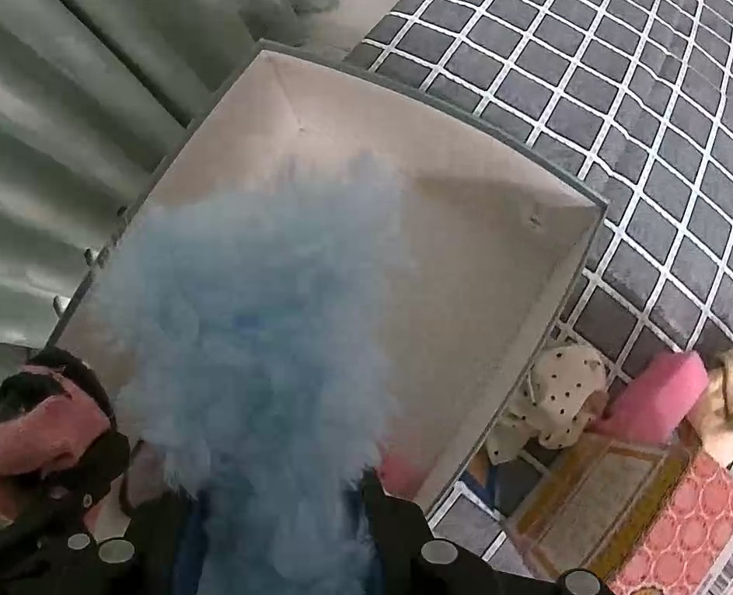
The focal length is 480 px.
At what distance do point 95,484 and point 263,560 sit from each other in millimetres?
82

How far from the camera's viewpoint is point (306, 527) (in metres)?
0.09

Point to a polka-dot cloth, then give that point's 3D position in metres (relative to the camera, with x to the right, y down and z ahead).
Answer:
(553,398), at (0.092, 0.046, 0.218)

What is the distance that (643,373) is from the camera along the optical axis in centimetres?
25.6

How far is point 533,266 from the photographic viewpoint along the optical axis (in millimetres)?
281

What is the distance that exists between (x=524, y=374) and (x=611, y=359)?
12.7 centimetres

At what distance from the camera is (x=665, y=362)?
0.799ft

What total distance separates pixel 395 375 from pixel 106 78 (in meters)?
0.67

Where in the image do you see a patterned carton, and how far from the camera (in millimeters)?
(668, 528), 121 millimeters

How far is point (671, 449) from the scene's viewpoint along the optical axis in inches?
5.68

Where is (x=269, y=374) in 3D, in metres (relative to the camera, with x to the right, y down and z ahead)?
(-0.021, 0.017, 0.101)

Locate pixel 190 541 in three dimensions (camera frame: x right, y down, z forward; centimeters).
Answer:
(-3.3, 4.8, 8.0)

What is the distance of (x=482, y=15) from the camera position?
1.078 feet

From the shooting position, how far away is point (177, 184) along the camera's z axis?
0.776ft

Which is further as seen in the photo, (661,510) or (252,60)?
(252,60)

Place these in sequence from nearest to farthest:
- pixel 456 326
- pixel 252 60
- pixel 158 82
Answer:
pixel 252 60
pixel 456 326
pixel 158 82

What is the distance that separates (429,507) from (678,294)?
0.23 metres

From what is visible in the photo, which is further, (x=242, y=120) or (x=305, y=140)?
(x=305, y=140)

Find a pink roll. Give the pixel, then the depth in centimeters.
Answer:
(654,398), 22.2 centimeters

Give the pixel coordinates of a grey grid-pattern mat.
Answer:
(661, 79)

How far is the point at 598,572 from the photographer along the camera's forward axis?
0.13 metres
